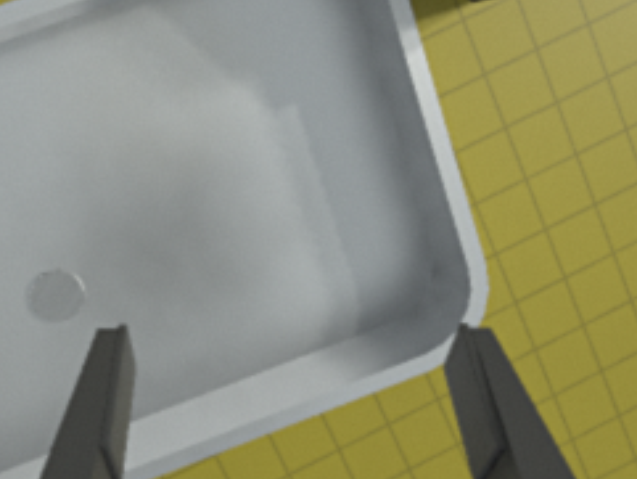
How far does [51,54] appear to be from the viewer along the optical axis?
203 millimetres

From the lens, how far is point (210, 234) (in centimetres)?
23.4

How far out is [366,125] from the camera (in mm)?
239

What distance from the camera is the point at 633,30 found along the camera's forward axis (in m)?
0.26

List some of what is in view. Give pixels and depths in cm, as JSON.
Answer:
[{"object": "coin", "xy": [56, 295], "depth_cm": 22.3}, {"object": "tray", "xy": [99, 160], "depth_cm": 21.7}]

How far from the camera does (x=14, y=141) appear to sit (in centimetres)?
20.7
